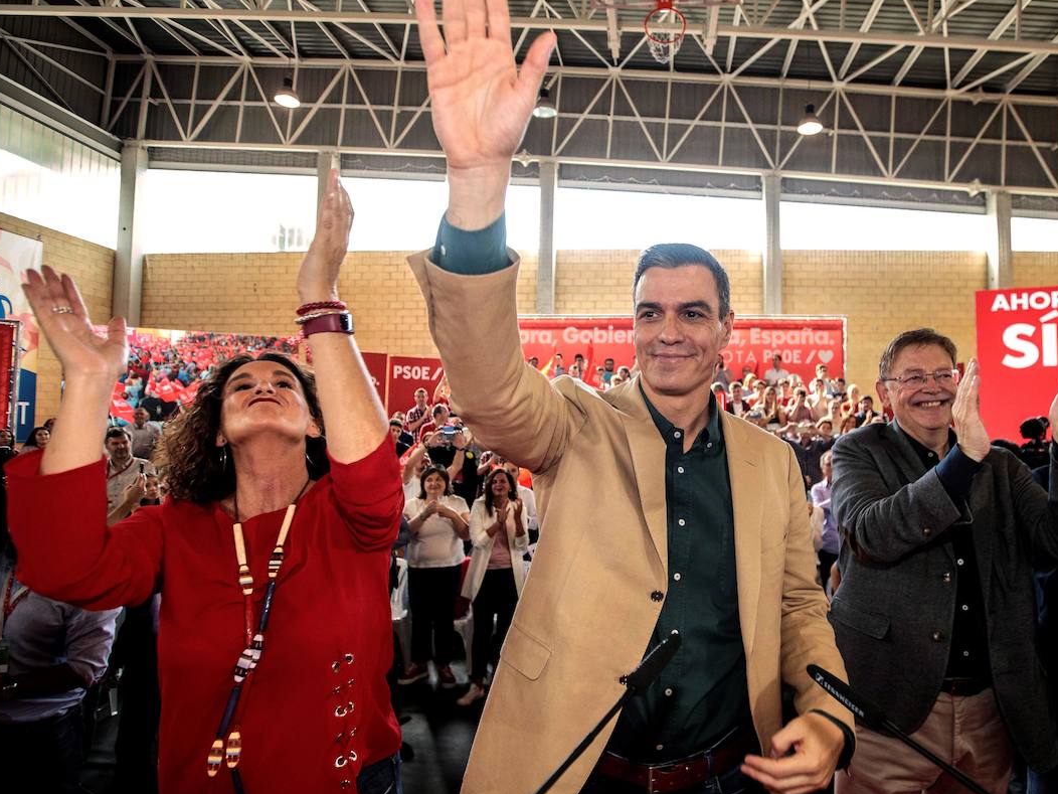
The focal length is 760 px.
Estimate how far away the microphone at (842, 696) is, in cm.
131.2
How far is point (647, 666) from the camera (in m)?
1.222
